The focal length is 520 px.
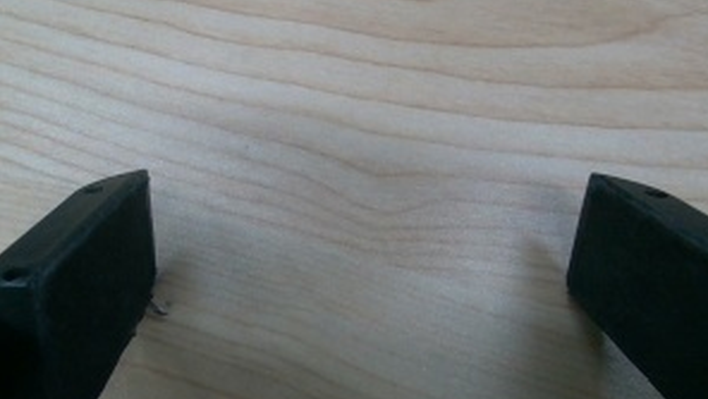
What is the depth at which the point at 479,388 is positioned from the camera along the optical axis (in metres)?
0.100

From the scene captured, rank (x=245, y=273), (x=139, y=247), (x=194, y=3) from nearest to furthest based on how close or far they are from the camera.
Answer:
(x=139, y=247)
(x=245, y=273)
(x=194, y=3)

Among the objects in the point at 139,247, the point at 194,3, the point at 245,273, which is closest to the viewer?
the point at 139,247

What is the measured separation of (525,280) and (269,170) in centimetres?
5.8

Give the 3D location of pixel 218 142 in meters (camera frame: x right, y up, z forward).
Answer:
(-0.031, 0.013, 0.117)

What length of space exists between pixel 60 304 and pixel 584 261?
8.3cm

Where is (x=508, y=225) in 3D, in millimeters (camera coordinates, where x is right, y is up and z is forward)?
(32, -5, 114)

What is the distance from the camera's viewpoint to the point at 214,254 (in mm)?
107

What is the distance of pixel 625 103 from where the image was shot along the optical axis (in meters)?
0.128

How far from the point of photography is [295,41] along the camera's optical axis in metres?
0.130

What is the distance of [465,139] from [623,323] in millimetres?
53

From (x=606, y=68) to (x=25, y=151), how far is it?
0.141 metres

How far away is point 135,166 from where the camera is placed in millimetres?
114

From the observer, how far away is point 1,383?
0.194 ft

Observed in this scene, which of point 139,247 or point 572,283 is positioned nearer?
point 139,247

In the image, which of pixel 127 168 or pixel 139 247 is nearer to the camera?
pixel 139 247

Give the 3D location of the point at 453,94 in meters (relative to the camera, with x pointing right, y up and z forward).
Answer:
(0.024, 0.025, 0.127)

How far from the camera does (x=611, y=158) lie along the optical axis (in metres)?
0.122

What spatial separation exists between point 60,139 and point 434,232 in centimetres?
8.7

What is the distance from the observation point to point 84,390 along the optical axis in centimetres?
6.8

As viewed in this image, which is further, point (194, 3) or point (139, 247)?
point (194, 3)

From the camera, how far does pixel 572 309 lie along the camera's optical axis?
108 mm
